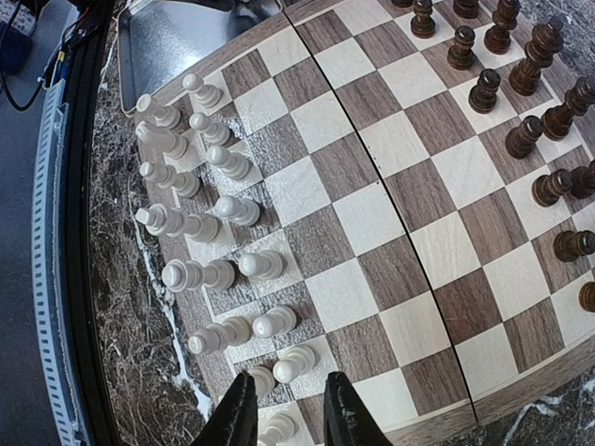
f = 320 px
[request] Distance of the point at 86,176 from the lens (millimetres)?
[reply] 274 mm.
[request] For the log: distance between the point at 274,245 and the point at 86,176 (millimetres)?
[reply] 229 mm.
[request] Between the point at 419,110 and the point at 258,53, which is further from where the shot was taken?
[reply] The point at 258,53.
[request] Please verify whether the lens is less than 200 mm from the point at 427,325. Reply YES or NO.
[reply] YES.
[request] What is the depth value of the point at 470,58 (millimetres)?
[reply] 145 mm.
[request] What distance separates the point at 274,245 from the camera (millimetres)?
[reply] 175 mm.
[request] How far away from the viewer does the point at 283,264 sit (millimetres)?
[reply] 172 mm.
